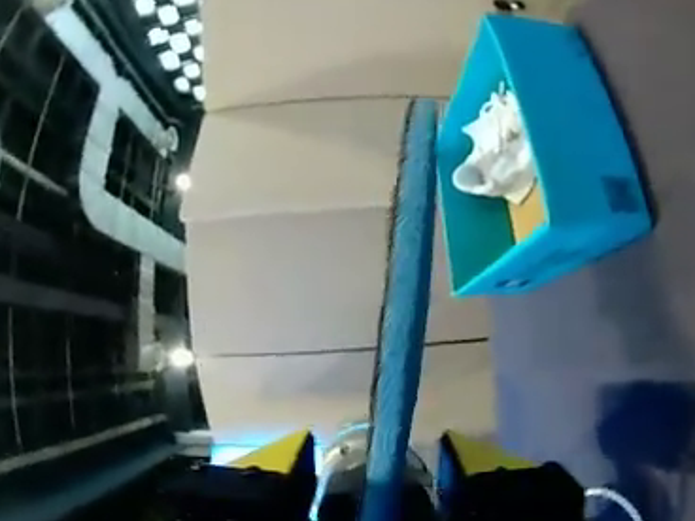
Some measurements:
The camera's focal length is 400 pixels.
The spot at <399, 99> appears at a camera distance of 2.18 m.
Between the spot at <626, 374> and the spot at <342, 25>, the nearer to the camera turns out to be the spot at <626, 374>.
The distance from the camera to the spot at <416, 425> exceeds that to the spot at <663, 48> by 1.61 m.
